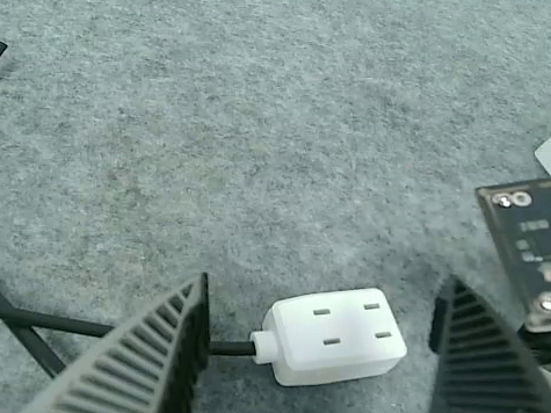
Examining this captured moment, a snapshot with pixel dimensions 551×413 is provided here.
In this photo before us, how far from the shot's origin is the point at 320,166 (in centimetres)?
27.3

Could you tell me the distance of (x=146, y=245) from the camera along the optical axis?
0.702 feet

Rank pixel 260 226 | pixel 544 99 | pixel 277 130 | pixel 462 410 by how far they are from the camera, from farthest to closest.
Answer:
1. pixel 544 99
2. pixel 277 130
3. pixel 260 226
4. pixel 462 410

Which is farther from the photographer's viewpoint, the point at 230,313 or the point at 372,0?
the point at 372,0

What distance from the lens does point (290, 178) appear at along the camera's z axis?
261 millimetres

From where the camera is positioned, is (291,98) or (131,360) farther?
(291,98)

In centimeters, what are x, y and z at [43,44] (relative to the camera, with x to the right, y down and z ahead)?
(-12.1, -8.4, 27.0)

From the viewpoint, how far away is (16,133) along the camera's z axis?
23.0cm

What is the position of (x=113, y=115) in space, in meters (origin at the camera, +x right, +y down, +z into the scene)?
(-0.079, -0.044, 0.253)

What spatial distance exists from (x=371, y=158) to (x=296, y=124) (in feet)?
0.15

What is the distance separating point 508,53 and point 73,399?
16.32 inches

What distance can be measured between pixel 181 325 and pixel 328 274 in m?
0.13

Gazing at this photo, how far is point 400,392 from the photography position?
20.7cm

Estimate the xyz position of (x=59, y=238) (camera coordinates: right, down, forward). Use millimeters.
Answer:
(-85, 13, 205)

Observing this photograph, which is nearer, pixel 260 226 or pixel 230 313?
pixel 230 313

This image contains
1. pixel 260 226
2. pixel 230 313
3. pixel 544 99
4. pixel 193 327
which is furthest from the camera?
pixel 544 99

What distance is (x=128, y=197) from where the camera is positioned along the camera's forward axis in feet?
0.74

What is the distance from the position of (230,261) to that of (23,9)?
0.612 feet

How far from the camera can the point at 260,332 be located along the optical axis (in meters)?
0.20

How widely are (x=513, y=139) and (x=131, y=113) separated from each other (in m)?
0.24

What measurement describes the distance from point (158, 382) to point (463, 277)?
0.640 ft

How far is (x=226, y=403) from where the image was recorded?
185 millimetres

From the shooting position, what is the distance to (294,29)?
0.35 metres
